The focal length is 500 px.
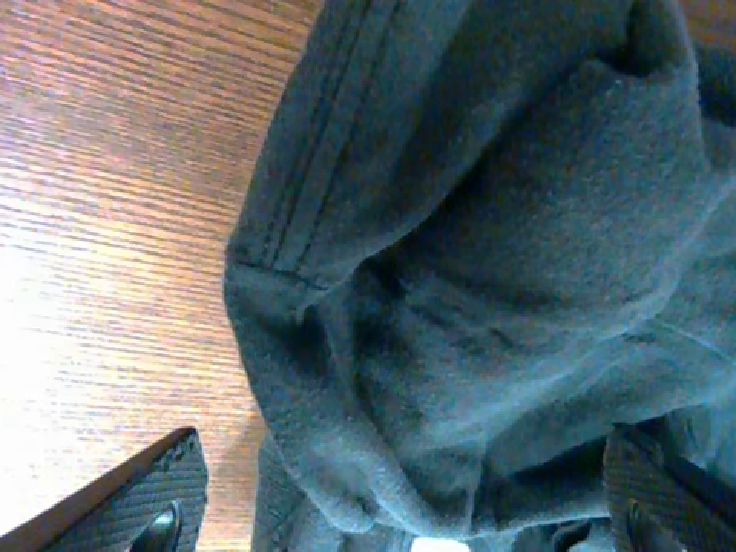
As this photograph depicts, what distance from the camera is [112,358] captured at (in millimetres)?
136

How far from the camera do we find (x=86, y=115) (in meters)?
0.114

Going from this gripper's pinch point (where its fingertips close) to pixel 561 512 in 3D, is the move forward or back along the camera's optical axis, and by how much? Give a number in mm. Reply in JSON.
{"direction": "forward", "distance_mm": 49}

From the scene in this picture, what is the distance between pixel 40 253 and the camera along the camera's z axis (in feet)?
0.405

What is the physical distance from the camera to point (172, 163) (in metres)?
0.120

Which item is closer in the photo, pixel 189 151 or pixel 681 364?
pixel 189 151

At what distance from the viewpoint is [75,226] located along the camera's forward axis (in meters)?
0.122

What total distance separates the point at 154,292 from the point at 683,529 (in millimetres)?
122

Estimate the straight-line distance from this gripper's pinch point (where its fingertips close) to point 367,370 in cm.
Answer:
3.1

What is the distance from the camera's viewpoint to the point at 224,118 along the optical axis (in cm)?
11.8

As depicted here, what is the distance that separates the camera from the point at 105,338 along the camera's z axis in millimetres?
134

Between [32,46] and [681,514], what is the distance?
14.5 centimetres

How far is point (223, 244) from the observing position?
129 mm

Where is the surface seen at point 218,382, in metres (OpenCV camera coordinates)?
(-0.042, 0.030, 0.144)

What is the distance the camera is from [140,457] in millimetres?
81

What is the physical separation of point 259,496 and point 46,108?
119 mm

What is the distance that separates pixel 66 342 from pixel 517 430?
0.127 metres

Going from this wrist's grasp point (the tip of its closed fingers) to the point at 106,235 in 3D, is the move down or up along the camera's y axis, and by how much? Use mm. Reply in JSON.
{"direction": "up", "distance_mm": 44}

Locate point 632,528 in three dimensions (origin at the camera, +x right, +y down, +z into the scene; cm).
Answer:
(4.5, 4.3, 8.1)

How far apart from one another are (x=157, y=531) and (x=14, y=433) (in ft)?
0.269

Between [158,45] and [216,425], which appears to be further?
[216,425]

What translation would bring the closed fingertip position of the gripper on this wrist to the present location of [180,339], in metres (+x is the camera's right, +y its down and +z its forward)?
(-0.057, -0.017, 0.042)

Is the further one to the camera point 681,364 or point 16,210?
point 681,364

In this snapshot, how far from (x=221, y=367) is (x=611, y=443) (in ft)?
0.331

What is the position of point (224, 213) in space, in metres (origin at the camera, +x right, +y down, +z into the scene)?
(-0.035, -0.015, 0.127)
